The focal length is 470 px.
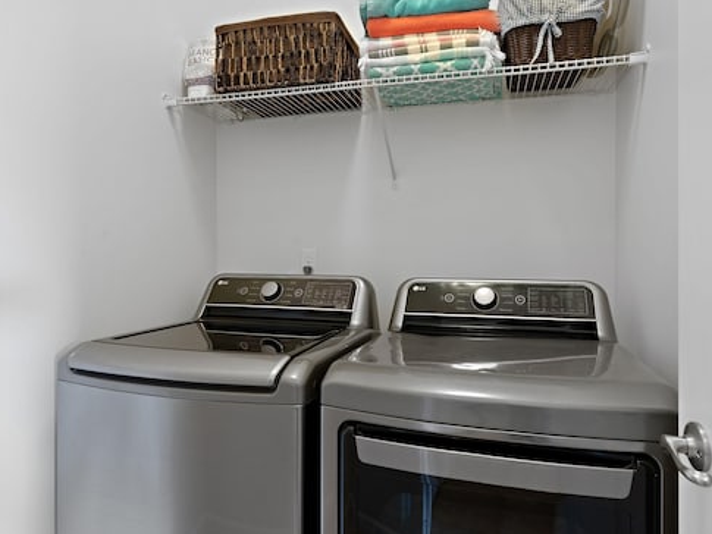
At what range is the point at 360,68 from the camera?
141 centimetres

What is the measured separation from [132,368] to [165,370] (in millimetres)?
85

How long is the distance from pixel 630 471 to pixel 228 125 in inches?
69.8

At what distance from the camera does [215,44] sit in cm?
160

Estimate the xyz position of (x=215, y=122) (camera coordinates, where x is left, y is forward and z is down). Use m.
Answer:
(0.56, 1.92, -0.58)

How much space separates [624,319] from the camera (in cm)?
140

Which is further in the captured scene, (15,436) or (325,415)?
(15,436)

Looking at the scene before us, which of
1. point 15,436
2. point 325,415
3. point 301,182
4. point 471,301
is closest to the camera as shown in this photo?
point 325,415

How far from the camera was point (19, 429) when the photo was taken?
1148 mm

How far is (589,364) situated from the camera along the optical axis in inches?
37.7

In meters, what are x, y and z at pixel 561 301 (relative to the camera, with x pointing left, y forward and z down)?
(-0.59, 1.32, 0.10)

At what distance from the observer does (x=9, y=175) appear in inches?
43.5

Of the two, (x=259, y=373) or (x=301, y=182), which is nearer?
(x=259, y=373)

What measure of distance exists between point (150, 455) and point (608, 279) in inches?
55.4

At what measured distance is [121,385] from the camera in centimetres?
109

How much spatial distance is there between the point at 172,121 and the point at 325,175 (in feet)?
1.83

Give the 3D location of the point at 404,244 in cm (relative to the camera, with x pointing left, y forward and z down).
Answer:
(-18, 172, -8)

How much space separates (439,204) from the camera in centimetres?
168

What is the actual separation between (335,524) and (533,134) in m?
1.32

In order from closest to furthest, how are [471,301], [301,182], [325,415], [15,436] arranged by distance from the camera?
[325,415] → [15,436] → [471,301] → [301,182]

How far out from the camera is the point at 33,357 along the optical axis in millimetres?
1170

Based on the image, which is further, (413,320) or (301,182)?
(301,182)

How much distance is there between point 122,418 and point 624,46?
166 centimetres
